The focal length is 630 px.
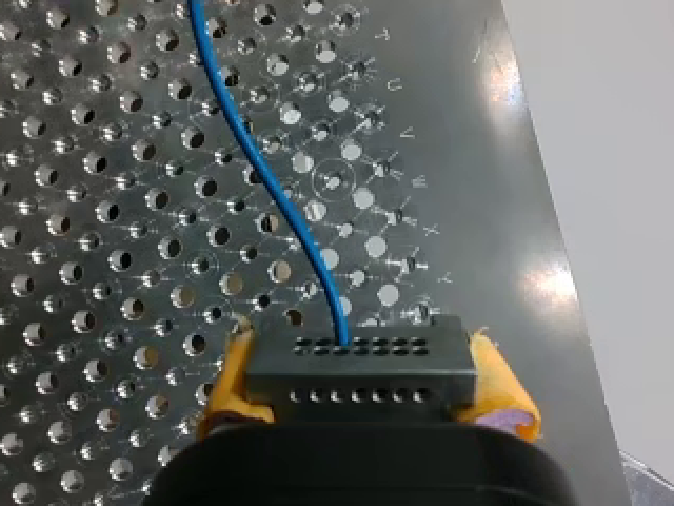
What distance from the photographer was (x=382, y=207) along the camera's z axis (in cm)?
25.3

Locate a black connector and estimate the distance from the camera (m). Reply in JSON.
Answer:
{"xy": [361, 370], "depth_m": 0.107}

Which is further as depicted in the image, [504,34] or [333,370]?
[504,34]

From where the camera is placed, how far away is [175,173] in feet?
0.851

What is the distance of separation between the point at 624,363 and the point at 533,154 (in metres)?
0.094

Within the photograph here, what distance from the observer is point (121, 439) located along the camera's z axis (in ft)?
0.827

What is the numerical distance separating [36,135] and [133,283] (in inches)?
2.79

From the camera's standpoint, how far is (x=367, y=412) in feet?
0.351

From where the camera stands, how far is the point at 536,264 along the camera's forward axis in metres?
0.251

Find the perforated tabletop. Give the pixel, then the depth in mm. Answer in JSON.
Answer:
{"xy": [60, 262], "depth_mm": 256}

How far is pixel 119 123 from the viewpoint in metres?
0.257

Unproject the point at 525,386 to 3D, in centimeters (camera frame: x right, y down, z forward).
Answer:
(7.5, 5.3, 24.9)

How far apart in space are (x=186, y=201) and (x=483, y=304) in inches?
4.93

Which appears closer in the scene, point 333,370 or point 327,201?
point 333,370

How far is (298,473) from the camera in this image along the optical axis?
2.97 inches

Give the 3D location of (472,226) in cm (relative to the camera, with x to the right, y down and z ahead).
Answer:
(5.4, -1.0, 25.2)

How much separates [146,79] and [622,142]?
0.192 m

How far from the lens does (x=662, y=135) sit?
0.255m
